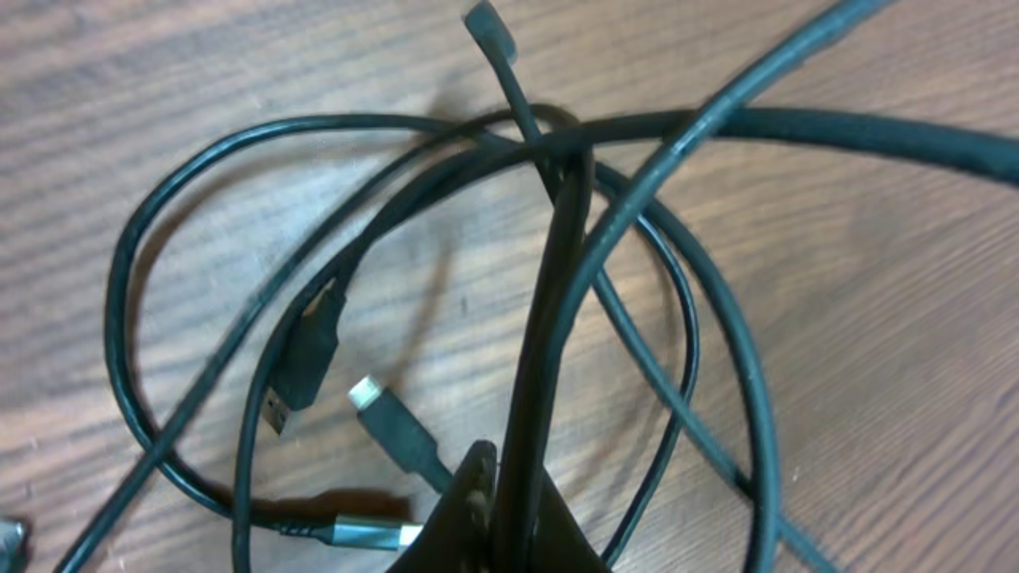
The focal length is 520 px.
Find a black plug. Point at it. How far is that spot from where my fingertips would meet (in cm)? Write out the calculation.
Where the fingertips would meet: pixel (505, 470), depth ≈ 9.5 cm
Black plug: pixel (298, 371), depth ≈ 16.3 cm
Ahead = object depth − fingertip depth = 16.3 − 9.5 = 6.8 cm
Right of the fingertips ≈ -6.6 cm
Down from the fingertips ≈ -0.7 cm
Total distance = √(ahead² + right² + down²) = √(6.8² + (-6.6)² + (-0.7)²) = 9.5 cm
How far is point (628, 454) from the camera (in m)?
0.199
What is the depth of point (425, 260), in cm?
18.2
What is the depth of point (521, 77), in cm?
19.9
